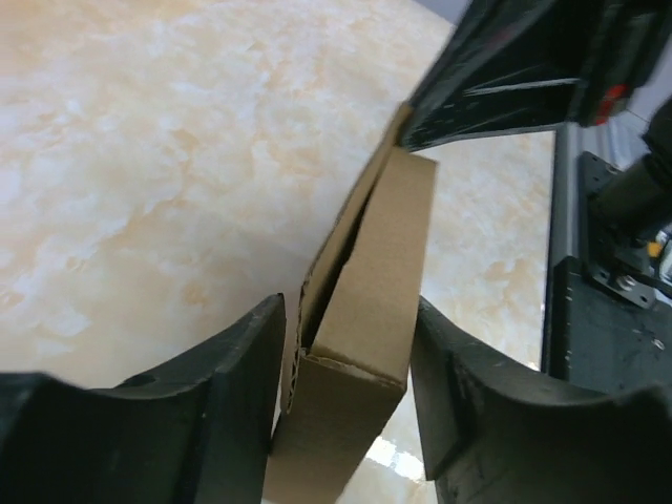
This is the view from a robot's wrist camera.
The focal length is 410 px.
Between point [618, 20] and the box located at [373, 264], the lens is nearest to the box located at [373, 264].
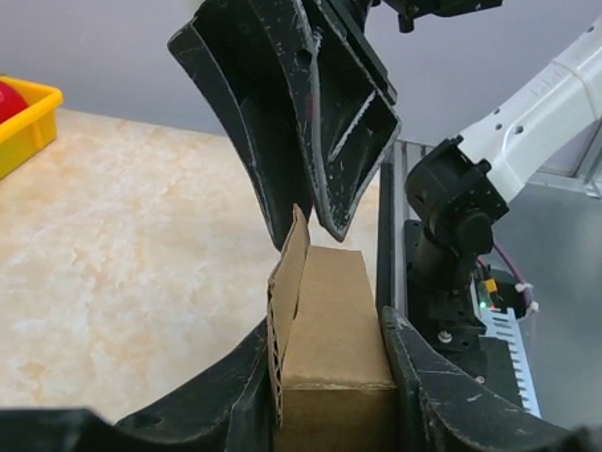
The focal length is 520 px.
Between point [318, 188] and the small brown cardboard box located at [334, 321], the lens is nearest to the small brown cardboard box located at [334, 321].
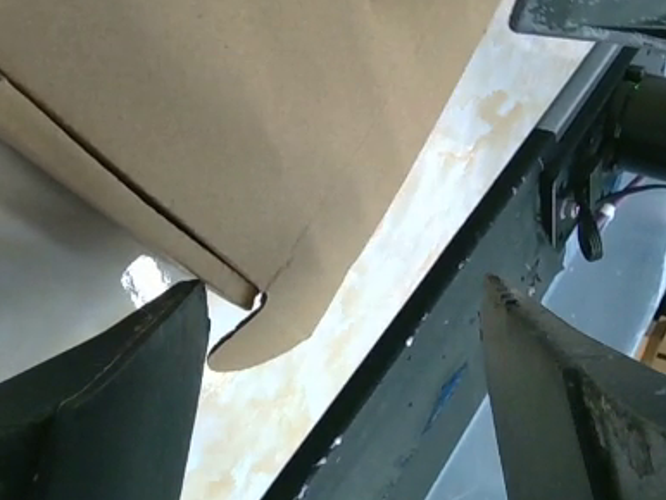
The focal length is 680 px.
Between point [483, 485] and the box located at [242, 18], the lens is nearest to the box located at [242, 18].
